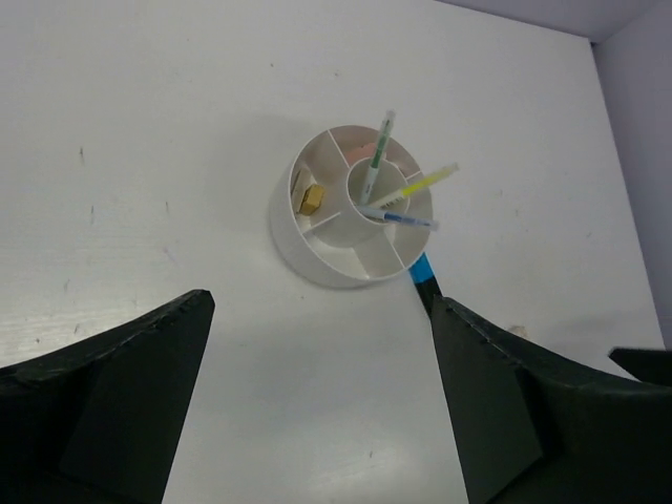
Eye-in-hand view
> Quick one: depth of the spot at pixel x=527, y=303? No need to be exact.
Roughly 56 cm
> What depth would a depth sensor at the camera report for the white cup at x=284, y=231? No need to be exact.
Roughly 37 cm
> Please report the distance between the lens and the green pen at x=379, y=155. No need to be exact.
Roughly 35 cm
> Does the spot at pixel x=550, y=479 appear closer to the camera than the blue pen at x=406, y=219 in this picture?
Yes
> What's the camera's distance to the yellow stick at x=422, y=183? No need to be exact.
Roughly 35 cm
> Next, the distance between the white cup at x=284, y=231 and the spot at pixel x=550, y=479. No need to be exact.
Roughly 32 cm
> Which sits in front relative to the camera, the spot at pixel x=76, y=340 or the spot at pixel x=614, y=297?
The spot at pixel x=76, y=340
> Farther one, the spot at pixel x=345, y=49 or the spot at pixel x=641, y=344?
The spot at pixel x=641, y=344
